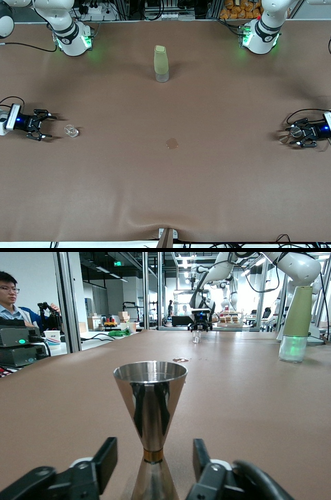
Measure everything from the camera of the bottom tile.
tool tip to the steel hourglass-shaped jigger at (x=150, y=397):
78 millimetres
